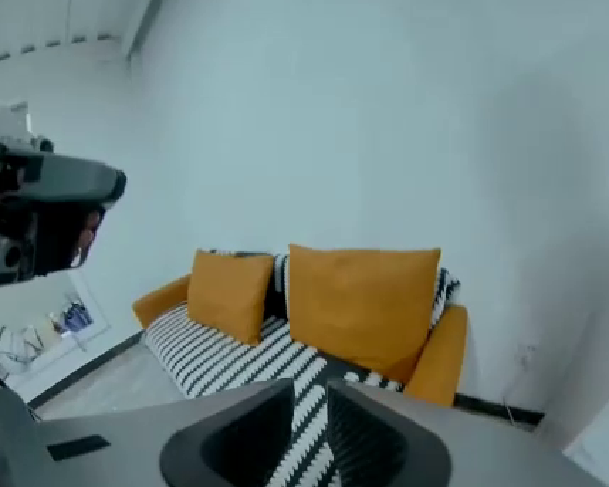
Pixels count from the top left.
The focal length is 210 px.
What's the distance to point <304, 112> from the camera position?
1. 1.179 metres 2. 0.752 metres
2
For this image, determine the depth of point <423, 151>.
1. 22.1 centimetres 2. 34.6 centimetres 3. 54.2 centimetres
3
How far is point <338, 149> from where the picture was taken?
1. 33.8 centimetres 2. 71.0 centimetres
2
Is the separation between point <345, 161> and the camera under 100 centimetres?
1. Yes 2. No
1
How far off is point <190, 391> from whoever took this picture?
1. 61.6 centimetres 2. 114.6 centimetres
1
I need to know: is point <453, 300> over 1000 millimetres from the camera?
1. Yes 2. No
2
